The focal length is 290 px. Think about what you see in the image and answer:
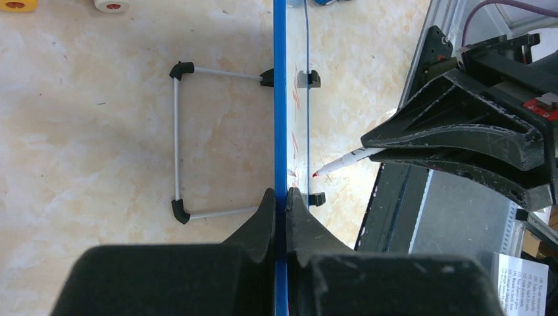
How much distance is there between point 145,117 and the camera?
0.876 feet

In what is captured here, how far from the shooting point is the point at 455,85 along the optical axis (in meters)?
0.198

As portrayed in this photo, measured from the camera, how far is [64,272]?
0.236 metres

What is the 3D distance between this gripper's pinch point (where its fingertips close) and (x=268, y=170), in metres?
0.190

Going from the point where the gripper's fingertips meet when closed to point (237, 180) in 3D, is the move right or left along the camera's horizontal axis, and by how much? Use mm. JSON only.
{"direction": "left", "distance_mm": 51}

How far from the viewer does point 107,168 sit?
0.251 meters

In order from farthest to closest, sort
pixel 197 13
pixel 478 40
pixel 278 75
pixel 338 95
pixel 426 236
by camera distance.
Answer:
pixel 478 40 > pixel 426 236 > pixel 338 95 > pixel 197 13 > pixel 278 75

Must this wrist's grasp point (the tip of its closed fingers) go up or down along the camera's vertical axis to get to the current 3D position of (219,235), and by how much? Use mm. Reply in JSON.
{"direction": "down", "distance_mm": 64}

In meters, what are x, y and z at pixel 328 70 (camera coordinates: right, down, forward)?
(0.060, -0.119, 0.385)

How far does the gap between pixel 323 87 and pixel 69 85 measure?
0.908ft

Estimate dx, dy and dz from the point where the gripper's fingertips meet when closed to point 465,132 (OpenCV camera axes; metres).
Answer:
(0.110, -0.035, 0.022)

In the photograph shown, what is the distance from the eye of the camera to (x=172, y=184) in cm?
28.1

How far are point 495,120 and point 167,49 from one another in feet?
0.902

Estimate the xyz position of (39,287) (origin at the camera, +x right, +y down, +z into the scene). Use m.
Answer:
(-0.198, 0.104, 0.227)

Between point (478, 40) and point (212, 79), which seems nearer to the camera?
point (212, 79)

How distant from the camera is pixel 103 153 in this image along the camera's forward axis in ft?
0.818

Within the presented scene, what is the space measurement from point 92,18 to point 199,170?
0.164 m

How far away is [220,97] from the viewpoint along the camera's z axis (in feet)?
1.003

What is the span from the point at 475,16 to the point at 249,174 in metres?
0.607

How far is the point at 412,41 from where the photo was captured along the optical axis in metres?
0.483

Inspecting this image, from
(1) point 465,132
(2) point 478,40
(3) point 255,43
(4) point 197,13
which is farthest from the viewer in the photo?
(2) point 478,40

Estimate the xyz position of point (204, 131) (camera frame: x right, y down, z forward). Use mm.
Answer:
(-83, -27, 297)

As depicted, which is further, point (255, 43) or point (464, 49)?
point (255, 43)

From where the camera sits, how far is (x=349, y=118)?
0.408 meters

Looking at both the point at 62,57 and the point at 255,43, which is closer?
the point at 62,57

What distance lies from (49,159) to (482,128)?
312 millimetres

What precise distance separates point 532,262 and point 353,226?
0.547m
